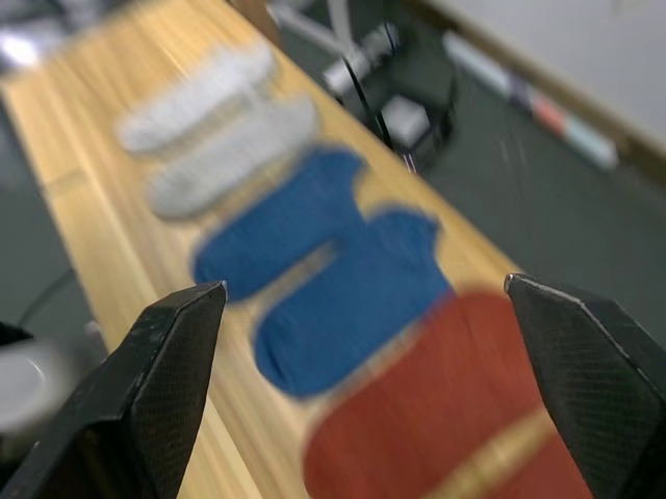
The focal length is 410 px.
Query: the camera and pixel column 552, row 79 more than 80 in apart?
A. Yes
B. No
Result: B
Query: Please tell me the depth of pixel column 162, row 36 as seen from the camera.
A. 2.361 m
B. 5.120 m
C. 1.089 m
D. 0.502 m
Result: D
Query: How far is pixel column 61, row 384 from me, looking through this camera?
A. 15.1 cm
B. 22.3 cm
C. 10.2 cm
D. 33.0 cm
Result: D
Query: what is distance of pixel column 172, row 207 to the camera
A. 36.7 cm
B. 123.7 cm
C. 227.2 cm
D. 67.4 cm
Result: A
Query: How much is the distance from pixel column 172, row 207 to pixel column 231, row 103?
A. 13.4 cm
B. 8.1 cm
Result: A
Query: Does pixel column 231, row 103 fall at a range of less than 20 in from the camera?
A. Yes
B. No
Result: A
